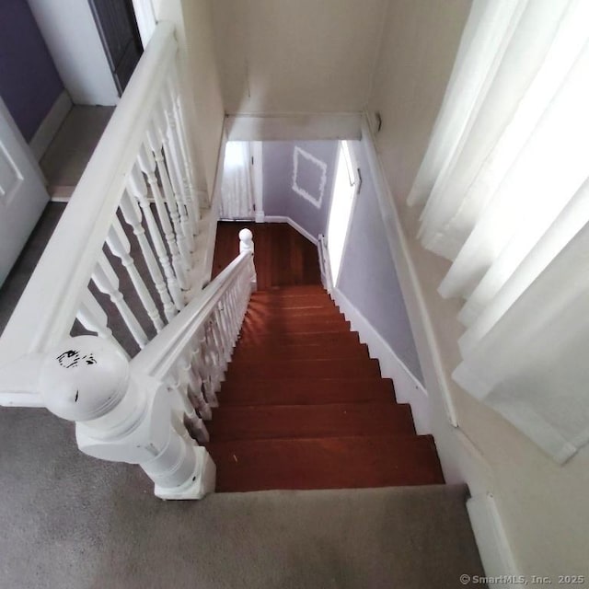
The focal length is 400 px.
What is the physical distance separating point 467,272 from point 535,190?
0.29m

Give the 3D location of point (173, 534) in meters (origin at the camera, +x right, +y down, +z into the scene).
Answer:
(-0.33, 0.65, 1.10)

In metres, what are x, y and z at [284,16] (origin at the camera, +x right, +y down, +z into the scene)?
(-0.05, -1.38, 2.01)

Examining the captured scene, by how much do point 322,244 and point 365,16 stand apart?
2.75 meters

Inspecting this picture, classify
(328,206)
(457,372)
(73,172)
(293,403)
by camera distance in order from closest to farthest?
(457,372) < (293,403) < (73,172) < (328,206)

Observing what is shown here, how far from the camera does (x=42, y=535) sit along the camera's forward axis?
3.71 ft

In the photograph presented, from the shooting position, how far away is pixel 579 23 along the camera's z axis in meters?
0.65

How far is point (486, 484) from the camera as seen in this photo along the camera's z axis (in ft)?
3.65

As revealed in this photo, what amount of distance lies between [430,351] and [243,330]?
1.75m

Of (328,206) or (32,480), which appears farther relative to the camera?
(328,206)

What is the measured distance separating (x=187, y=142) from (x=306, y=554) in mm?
1526

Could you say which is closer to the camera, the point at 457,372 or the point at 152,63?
the point at 457,372

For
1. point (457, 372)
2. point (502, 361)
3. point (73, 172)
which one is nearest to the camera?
point (502, 361)

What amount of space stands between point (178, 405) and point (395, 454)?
798 millimetres

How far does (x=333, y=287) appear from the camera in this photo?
13.3ft

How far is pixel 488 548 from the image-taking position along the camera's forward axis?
108cm

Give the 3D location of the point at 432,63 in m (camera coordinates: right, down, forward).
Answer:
(0.49, -0.83, 1.45)

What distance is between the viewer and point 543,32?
74 centimetres

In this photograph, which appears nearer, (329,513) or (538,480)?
(538,480)

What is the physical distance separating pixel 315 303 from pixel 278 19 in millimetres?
2251

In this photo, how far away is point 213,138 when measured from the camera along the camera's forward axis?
213 cm

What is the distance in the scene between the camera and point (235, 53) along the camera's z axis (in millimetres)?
2154

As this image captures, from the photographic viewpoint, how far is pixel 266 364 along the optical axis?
2252 millimetres
